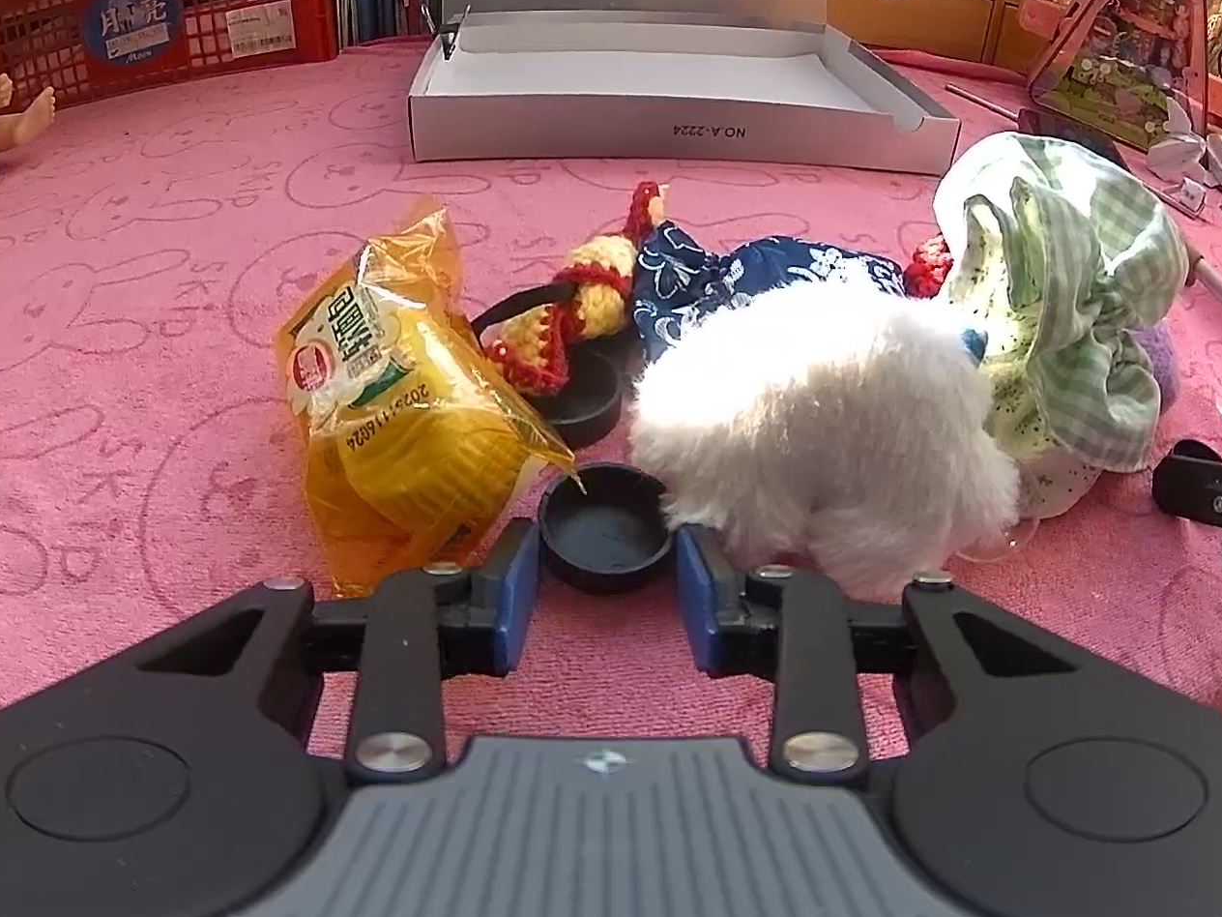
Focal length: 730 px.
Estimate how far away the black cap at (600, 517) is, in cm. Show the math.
Real size ≈ 3.3 cm
Opposite edges: (586, 466), (621, 593)
Size in the image = √((621 - 586)² + (593 - 466)²) = 132 px
Depth = focal length × real size / size in the image = 730 × 3.3 / 132 = 18.2 cm
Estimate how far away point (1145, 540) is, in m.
0.178
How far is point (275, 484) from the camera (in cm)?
18.6
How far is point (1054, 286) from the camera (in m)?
0.156
